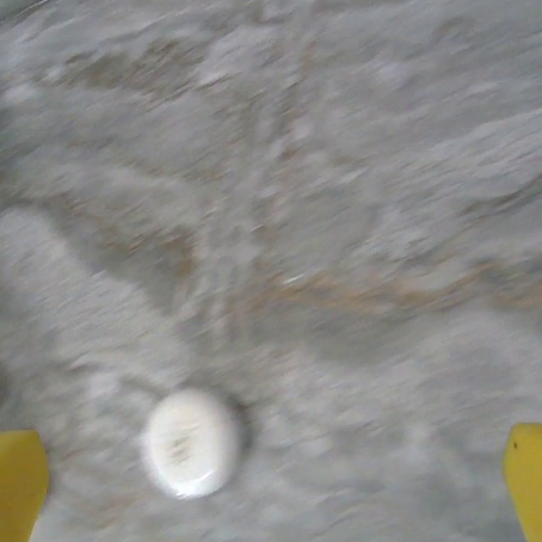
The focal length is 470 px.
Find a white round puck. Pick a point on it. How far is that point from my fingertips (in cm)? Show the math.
Where the fingertips would meet: pixel (275, 450), depth ≈ 9.3 cm
White round puck: pixel (192, 435), depth ≈ 21.2 cm
Forward = object depth − fingertip depth = 21.2 − 9.3 = 11.9 cm
Right of the fingertips ≈ -3.6 cm
Down from the fingertips ≈ 3.8 cm
Total distance = √(forward² + right² + down²) = √(11.9² + (-3.6)² + 3.8²) = 13.0 cm
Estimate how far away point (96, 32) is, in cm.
32.4
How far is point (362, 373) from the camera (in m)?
0.210
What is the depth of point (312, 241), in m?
0.232
